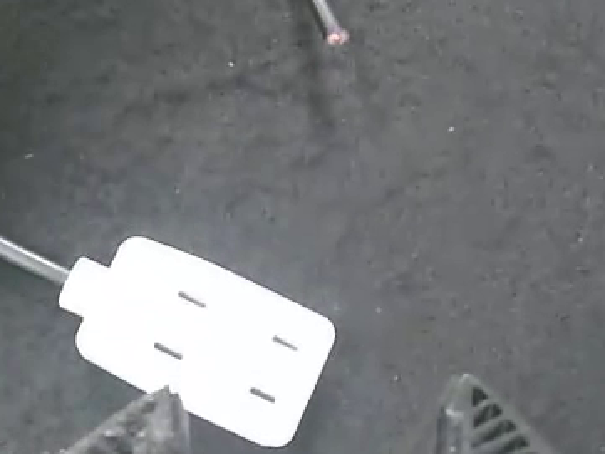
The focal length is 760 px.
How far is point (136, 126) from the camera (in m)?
0.182
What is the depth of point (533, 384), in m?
0.190
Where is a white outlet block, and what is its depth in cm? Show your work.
Pixel: (203, 337)
Edge pixels: (69, 276), (312, 389)
Apparent size = √((312 - 69)² + (389 - 276)²) = 268 px
Real size ≈ 5.7 cm
Depth = focal length · real size / apparent size = 760 · 5.7 / 268 = 16.2 cm
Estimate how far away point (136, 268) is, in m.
0.158
